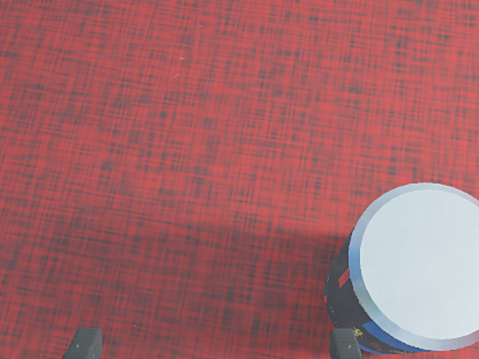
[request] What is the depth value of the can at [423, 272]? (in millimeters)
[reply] 235 mm.
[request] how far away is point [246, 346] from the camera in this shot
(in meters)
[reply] 0.348 m.
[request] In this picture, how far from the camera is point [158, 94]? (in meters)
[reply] 0.395 m.
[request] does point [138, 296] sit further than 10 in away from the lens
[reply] Yes.
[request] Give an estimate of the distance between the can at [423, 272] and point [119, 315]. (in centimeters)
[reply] 19.0 cm.
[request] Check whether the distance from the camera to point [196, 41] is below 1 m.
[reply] Yes.
